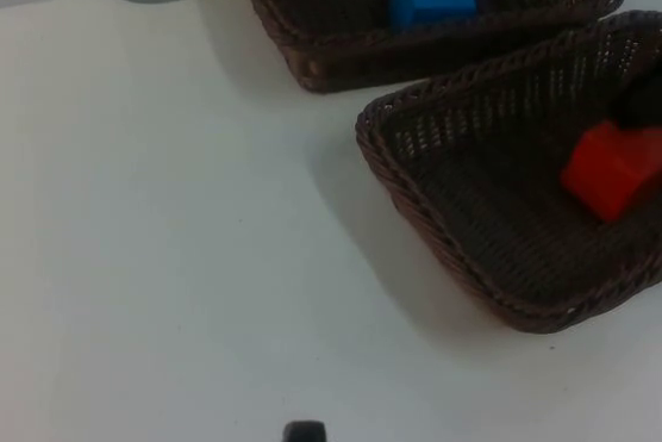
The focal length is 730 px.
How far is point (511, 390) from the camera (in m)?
0.451
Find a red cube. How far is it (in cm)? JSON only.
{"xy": [612, 173], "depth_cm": 48.6}
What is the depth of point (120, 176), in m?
0.517
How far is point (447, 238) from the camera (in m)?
0.434
